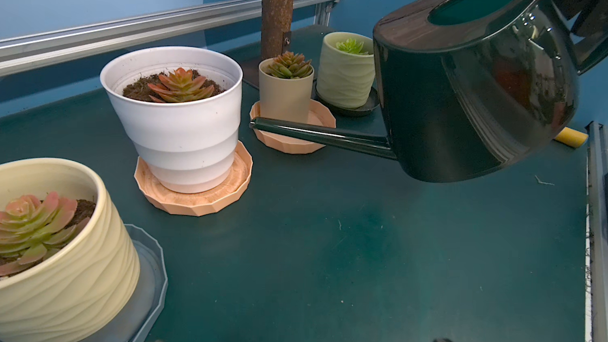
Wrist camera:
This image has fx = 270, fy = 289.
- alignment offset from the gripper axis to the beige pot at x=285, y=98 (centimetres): 2 to the left, 1 up
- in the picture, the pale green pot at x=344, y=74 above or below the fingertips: above
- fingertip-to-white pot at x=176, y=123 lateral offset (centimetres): 11 to the left
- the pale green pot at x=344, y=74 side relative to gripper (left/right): right
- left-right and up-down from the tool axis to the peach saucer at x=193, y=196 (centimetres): 12 to the left, 6 down
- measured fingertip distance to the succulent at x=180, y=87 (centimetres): 26
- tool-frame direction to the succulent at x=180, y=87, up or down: up
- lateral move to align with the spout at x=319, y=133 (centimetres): 2 to the right
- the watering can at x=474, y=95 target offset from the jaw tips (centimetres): 12 to the right, 5 up, 14 forward
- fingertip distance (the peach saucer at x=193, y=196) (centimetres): 25
